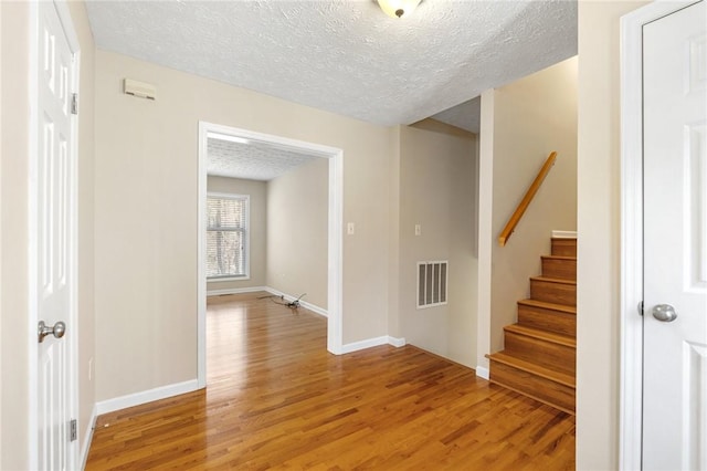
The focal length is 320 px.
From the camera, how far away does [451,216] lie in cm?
412

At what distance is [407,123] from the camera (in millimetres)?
3580

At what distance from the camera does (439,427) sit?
2078 mm

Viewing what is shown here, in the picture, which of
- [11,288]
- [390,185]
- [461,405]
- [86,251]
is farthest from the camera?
[390,185]

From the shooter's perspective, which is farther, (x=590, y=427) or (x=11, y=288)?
(x=590, y=427)

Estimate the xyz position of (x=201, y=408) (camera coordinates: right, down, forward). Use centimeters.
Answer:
(-108, 123, 229)

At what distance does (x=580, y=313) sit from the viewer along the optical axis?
1.50 m

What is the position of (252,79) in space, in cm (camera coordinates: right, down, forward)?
(-81, -125, 256)

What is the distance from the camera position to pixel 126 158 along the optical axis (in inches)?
89.0

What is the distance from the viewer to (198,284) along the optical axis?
2.56 m

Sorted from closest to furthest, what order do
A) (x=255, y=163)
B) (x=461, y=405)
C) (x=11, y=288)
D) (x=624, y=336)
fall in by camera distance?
(x=11, y=288) → (x=624, y=336) → (x=461, y=405) → (x=255, y=163)

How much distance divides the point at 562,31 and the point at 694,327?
176 centimetres

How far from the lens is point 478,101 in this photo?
11.0ft

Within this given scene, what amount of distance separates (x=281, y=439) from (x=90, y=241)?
1.69m

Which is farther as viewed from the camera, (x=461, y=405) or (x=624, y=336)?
(x=461, y=405)

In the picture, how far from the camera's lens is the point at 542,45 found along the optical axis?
2092 millimetres

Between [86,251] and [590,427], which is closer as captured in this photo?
[590,427]

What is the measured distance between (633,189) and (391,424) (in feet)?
6.11

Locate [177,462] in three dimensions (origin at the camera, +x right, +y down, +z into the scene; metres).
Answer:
(-0.95, 1.23, 1.74)

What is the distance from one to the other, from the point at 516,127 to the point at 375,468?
9.54 feet

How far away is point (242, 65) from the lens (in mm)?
2361

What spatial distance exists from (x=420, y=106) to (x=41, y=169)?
280 centimetres

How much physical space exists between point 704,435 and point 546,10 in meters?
2.06
